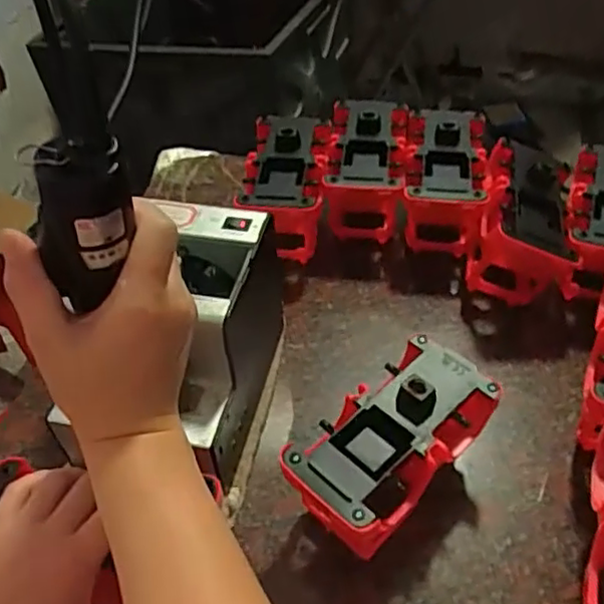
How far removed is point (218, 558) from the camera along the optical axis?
0.30 m

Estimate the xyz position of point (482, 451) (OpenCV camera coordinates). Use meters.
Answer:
(0.145, 0.121, 0.524)

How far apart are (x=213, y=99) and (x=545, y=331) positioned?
779 mm

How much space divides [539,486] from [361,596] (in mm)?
164

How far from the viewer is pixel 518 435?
0.54 metres

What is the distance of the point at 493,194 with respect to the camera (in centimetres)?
61.9

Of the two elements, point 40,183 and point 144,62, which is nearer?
point 40,183

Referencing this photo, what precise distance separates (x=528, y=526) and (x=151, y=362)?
322 mm

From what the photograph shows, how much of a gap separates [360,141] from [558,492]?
392 millimetres

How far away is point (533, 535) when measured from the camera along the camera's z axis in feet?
1.57

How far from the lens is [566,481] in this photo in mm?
509

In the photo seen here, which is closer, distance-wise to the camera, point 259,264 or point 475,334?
point 475,334

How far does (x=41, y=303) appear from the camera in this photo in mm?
306

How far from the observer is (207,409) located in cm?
45.9

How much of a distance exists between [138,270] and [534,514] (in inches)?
14.03

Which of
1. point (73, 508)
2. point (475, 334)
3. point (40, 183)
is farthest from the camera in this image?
point (475, 334)

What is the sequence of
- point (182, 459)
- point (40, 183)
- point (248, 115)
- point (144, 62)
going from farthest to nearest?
1. point (248, 115)
2. point (144, 62)
3. point (182, 459)
4. point (40, 183)

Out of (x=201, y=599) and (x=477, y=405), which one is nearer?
(x=201, y=599)

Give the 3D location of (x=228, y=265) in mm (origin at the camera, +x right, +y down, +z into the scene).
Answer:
(-56, -28, 505)

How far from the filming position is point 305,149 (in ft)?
2.21

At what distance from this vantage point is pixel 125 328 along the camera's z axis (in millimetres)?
309

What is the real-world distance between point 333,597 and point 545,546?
15.9cm

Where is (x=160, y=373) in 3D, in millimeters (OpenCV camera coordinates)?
(-71, 36, 330)
